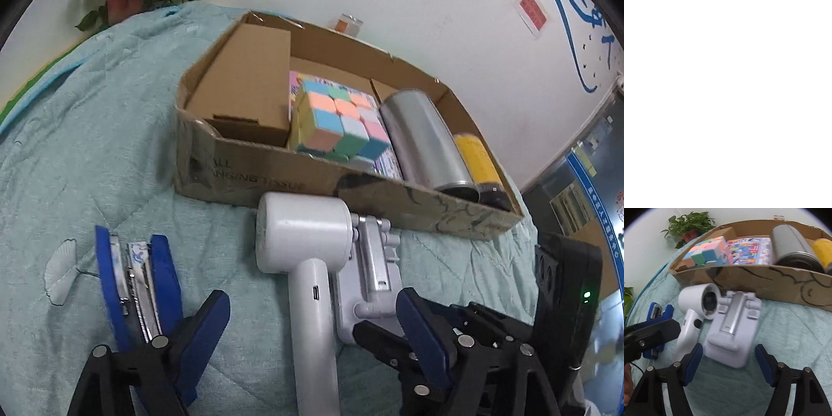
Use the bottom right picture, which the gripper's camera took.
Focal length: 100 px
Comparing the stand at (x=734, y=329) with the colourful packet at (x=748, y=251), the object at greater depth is the colourful packet.
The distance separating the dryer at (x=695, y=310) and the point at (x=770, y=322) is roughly 109 mm.
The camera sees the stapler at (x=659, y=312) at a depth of 196 mm.
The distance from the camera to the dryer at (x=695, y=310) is 139 mm.
